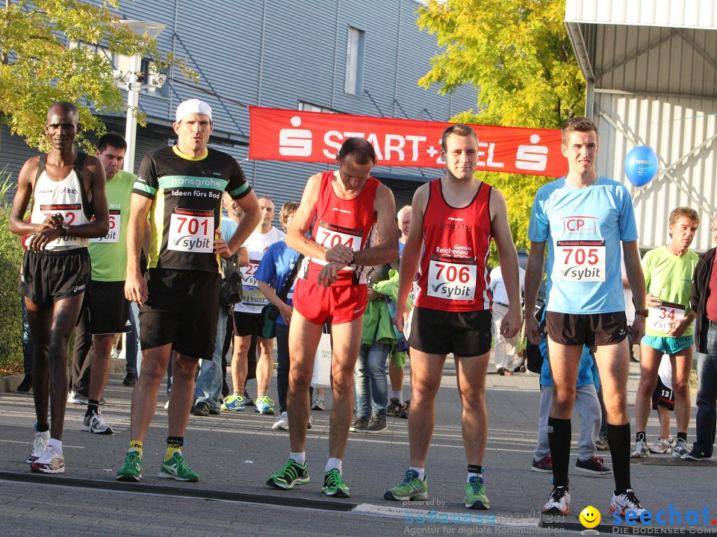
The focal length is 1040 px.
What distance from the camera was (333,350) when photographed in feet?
20.8

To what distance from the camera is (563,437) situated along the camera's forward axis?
6.11 metres

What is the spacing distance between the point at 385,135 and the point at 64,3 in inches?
265

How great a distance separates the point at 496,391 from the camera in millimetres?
15127

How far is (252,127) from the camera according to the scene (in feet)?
52.1

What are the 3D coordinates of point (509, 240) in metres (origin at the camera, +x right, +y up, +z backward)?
(0.92, 0.17, -6.34)

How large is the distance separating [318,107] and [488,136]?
21290mm

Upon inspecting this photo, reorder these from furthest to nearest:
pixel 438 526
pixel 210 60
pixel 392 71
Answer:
pixel 392 71 → pixel 210 60 → pixel 438 526

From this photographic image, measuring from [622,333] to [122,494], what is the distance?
296 cm

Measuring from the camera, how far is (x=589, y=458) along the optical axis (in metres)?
7.99

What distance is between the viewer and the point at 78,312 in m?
6.72

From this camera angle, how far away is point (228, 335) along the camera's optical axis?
11.6 metres

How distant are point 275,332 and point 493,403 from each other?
4.16 meters

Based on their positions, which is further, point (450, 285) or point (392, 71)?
point (392, 71)

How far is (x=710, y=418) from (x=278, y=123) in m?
8.83

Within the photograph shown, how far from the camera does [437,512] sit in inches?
229

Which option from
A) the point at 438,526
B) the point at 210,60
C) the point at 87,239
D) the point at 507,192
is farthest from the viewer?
the point at 210,60

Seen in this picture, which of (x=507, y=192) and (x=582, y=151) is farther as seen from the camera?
(x=507, y=192)

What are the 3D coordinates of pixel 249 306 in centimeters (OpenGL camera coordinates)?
(-116, -41, -1099)

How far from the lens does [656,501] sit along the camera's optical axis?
668 cm

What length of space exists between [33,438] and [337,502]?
291 centimetres

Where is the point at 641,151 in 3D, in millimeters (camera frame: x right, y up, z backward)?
(4339, 1794, -15983)
